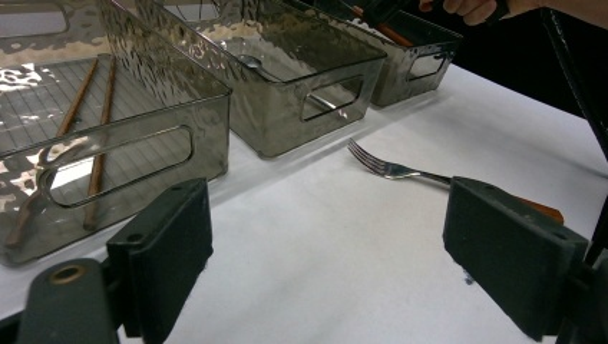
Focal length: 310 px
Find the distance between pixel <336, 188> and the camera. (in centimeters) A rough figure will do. roughly 27 cm
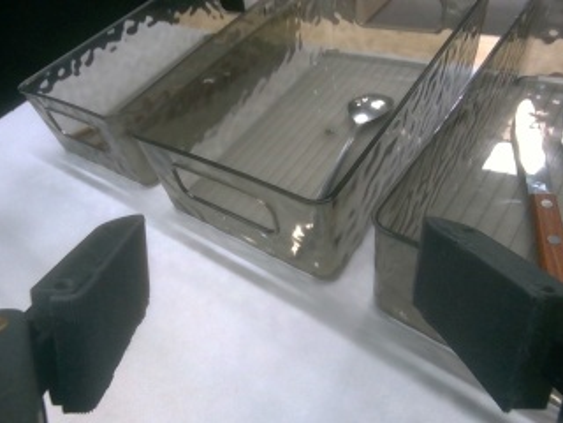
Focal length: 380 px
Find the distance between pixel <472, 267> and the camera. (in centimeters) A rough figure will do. roughly 8 cm
